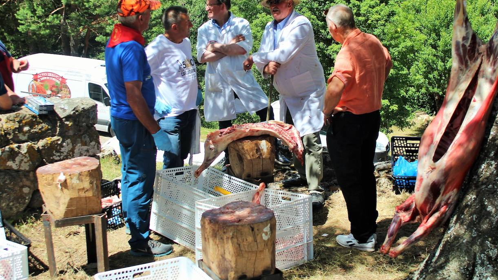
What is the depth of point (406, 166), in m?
5.230
